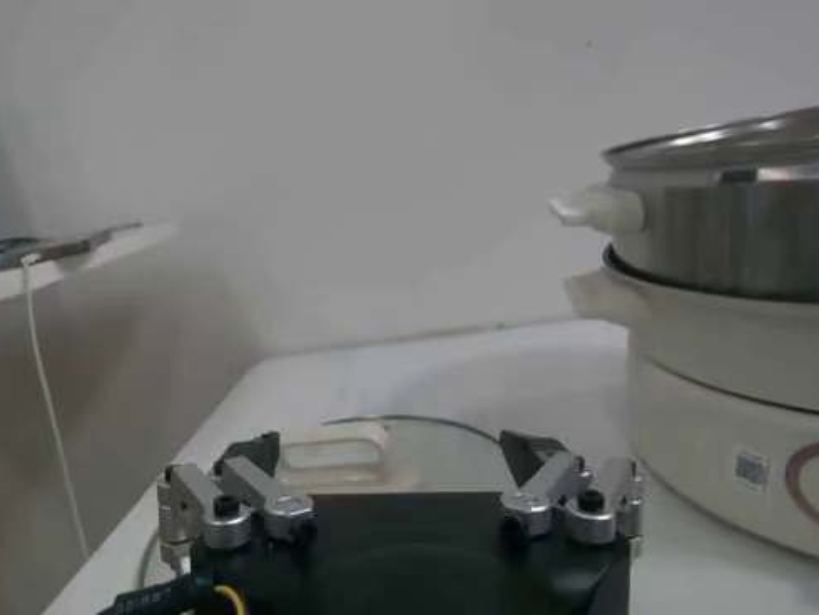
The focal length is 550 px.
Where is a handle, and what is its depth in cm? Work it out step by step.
Pixel: (604, 208)
Edge pixels: (558, 198), (644, 217)
Size in pixels = sqrt((644 - 558)**2 + (217 - 198)**2) = 88 px
Real size ~ 5.3 cm
Distance from the camera = focal length * real size / size in pixels = 550 * 5.3 / 88 = 33.1 cm
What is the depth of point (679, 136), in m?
0.435
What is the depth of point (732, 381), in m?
0.288
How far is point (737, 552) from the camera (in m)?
0.301
